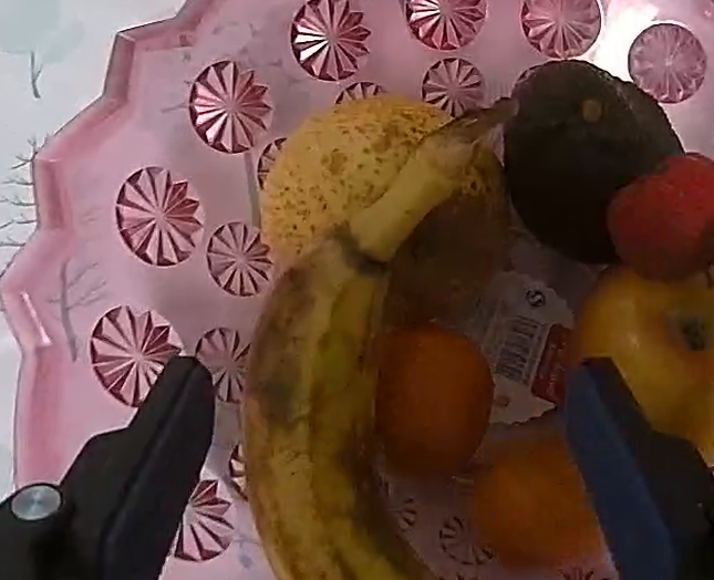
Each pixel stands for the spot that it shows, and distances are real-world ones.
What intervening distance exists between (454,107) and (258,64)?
0.072 meters

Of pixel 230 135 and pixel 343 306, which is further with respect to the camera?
pixel 230 135

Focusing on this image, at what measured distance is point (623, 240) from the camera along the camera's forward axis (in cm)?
16.8

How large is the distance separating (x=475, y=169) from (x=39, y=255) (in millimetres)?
118

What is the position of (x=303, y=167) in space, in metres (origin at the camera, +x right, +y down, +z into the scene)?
(-0.014, -0.032, 0.177)

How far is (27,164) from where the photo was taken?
24.7 cm

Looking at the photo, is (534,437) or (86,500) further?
(534,437)

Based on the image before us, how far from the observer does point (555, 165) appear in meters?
0.170

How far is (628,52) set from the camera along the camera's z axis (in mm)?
223

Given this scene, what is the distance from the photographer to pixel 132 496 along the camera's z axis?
85mm

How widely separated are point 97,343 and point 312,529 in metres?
0.073

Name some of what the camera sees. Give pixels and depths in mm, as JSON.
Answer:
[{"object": "pear", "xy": [340, 156], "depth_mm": 171}, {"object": "yellow-red apple", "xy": [679, 351], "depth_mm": 163}, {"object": "spotted banana", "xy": [340, 498], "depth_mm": 147}, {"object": "pink plastic fruit tray", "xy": [163, 66], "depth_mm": 190}, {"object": "red lychee", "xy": [670, 213], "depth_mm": 155}, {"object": "dark avocado", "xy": [579, 156], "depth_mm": 166}]

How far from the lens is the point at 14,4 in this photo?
10.93 inches

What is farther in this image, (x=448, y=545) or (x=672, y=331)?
(x=448, y=545)

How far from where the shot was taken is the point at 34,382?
15.1 centimetres

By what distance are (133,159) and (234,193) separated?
0.115 feet

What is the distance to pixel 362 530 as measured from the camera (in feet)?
0.476

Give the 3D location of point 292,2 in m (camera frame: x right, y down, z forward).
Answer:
(-0.022, -0.093, 0.208)
